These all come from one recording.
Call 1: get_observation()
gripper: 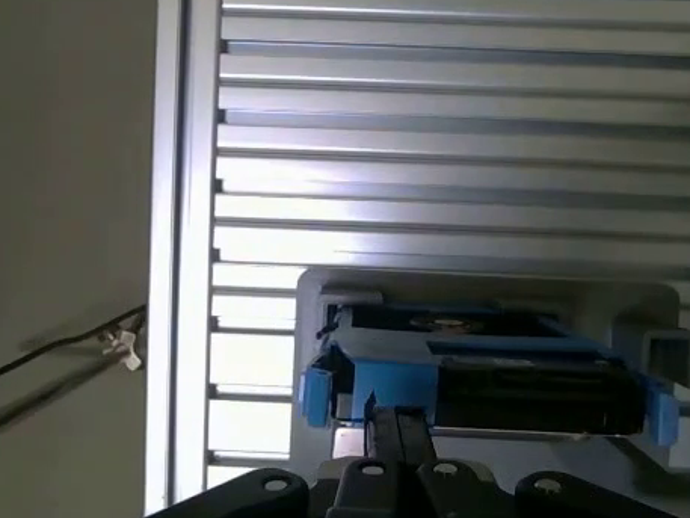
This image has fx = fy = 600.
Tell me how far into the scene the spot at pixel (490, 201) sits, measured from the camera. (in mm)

338

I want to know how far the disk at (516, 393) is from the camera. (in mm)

190

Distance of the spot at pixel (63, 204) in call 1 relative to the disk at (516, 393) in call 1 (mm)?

1129

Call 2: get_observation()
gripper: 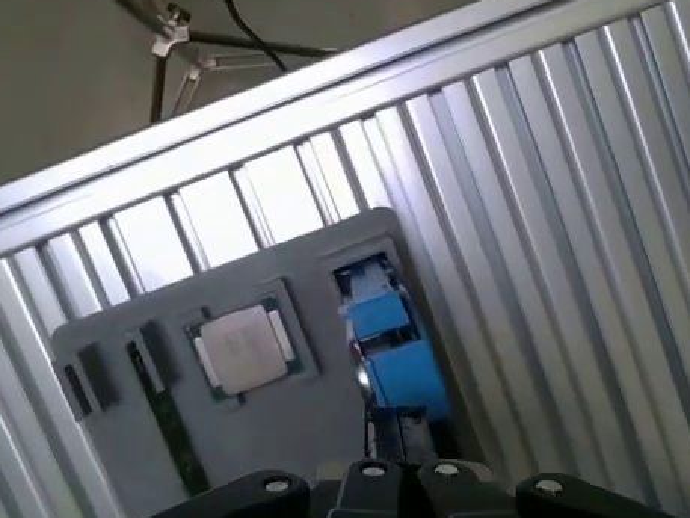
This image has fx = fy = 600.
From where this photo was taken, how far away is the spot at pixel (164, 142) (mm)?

330

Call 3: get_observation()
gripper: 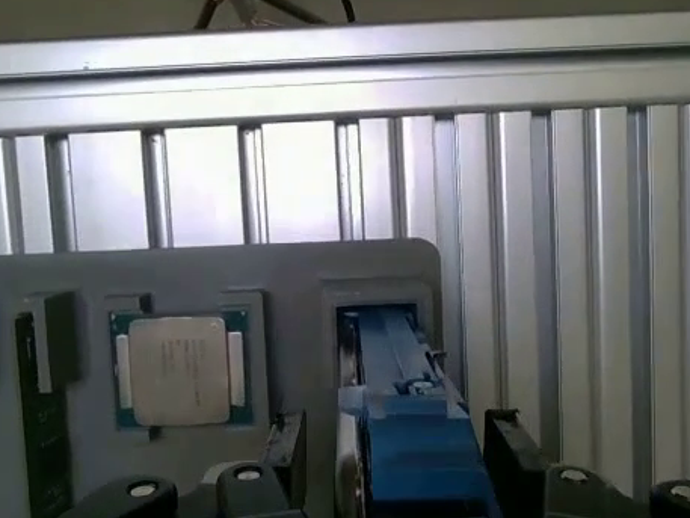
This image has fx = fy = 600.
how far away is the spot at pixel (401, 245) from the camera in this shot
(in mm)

239

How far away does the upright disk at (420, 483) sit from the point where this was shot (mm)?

111

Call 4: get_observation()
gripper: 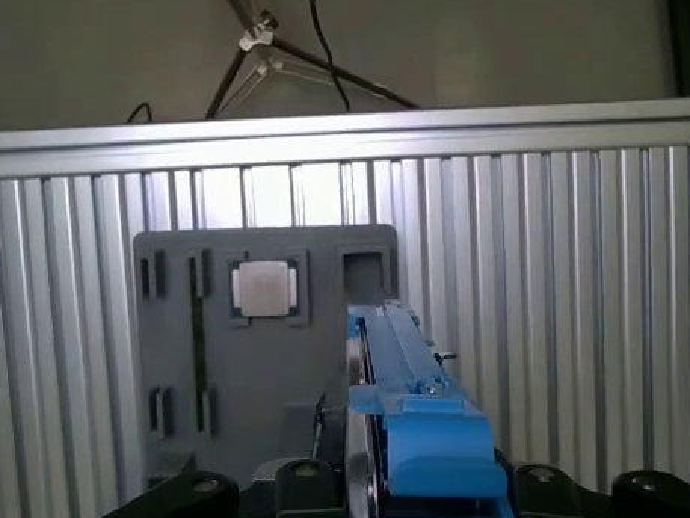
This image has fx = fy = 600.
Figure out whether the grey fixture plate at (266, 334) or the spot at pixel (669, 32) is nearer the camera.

grey fixture plate at (266, 334)

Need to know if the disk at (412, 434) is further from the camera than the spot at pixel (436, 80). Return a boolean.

false

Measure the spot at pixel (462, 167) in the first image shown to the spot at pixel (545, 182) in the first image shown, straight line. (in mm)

48

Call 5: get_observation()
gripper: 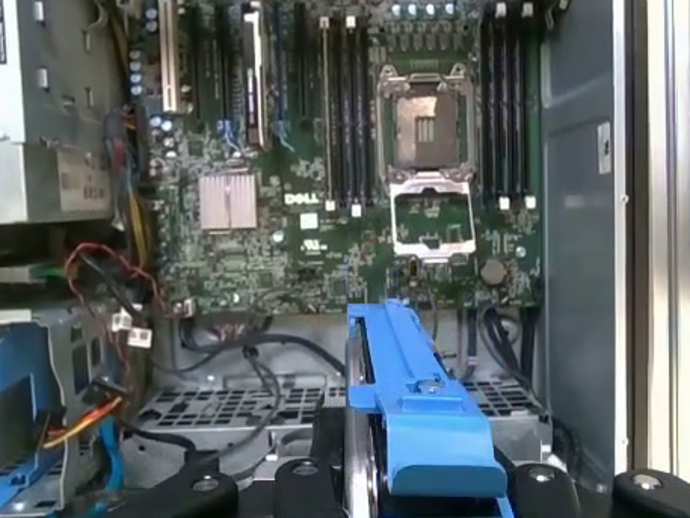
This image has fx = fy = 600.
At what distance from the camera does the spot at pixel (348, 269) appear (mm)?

481

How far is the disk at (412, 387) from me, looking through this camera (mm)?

128

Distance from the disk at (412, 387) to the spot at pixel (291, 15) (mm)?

404

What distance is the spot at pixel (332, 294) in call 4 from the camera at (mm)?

468

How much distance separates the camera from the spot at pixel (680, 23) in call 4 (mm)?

1183

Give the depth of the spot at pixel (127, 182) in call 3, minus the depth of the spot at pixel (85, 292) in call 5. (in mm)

-166

